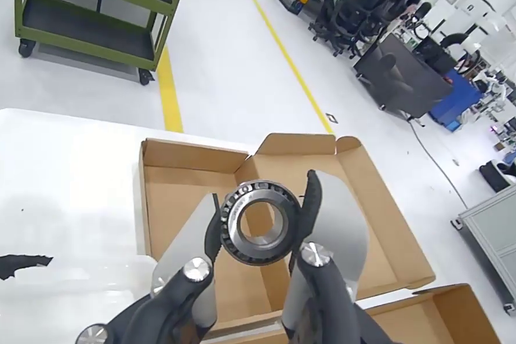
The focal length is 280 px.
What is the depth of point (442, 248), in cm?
217.7
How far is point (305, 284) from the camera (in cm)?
8.6
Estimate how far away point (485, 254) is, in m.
2.50
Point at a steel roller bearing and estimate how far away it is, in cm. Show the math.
Location: (264, 250)
Edges: (252, 264), (264, 180)
Size in the image = √((264 − 252)² + (264 − 180)²) = 85 px
Actual size ≈ 3.7 cm
Depth = focal length × actual size ÷ size in the image = 280 × 3.7 ÷ 85 = 12.2 cm
